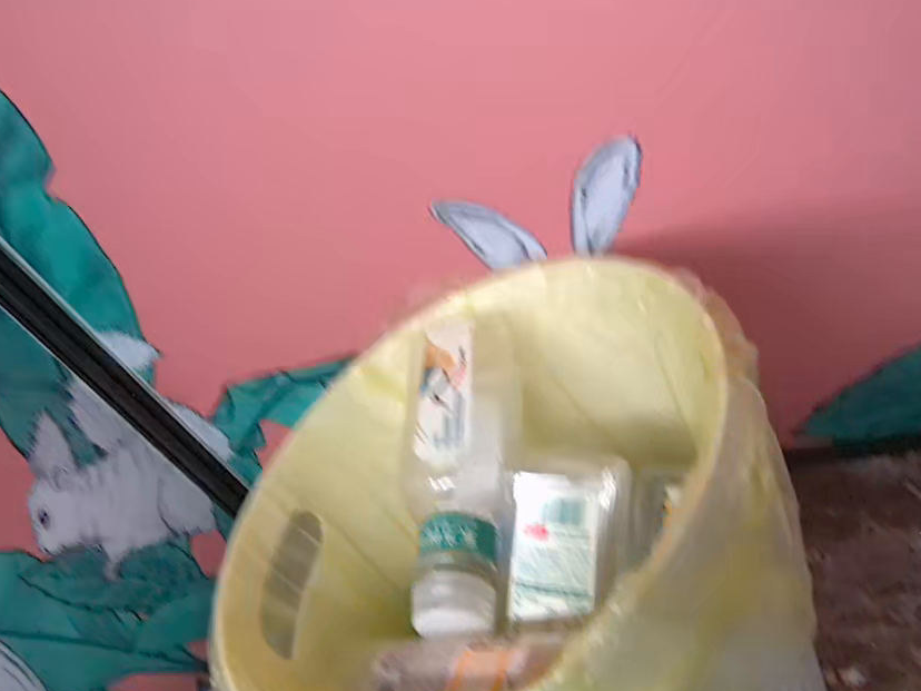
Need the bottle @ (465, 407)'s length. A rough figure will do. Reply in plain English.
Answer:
Taking its longest dimension, the bottle @ (465, 407) measures about 164 mm.
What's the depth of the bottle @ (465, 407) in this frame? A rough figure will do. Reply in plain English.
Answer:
From the lens, the bottle @ (465, 407) is about 380 mm away.
